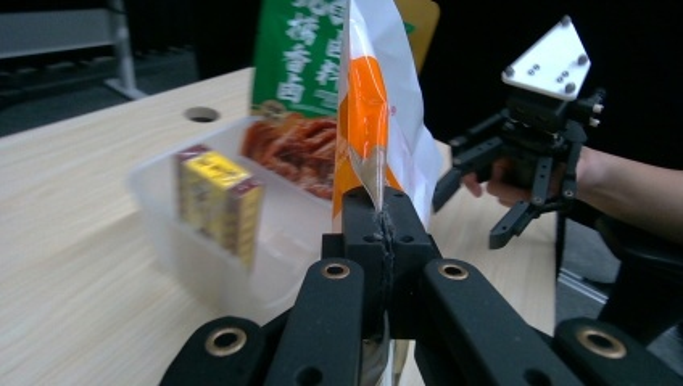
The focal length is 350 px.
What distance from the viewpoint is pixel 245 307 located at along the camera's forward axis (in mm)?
248

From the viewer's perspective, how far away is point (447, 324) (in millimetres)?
60

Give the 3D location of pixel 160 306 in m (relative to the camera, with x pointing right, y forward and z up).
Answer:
(-0.145, 0.278, -0.090)

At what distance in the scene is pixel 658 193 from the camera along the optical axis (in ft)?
1.250

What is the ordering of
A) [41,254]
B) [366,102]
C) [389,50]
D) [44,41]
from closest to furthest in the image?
[366,102], [389,50], [41,254], [44,41]

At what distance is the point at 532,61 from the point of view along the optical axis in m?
0.274

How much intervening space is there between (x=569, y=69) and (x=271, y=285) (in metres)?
0.279

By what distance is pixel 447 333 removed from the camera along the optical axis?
0.197 feet

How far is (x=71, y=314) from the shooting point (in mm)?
258

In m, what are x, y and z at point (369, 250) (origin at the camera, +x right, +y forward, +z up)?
(0.006, 0.080, -0.013)

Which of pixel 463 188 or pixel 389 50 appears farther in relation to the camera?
pixel 463 188

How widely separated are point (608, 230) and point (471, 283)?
0.483 m

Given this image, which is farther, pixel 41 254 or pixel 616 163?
pixel 616 163

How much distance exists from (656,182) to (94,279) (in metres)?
0.560

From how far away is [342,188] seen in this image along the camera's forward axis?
0.394 feet

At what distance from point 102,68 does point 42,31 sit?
1.721 ft

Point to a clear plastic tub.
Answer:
[200, 259]

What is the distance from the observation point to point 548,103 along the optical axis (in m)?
0.273
